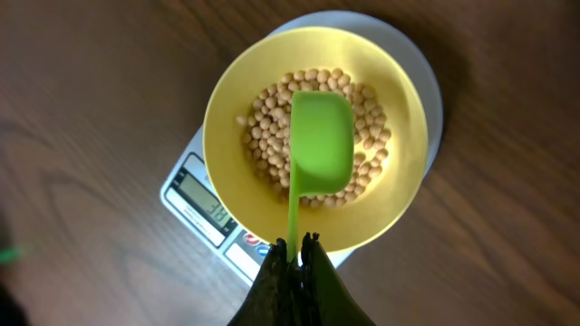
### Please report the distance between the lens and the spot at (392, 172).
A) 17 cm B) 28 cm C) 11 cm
A

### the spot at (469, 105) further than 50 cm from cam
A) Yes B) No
B

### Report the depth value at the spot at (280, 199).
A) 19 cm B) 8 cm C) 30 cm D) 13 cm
A

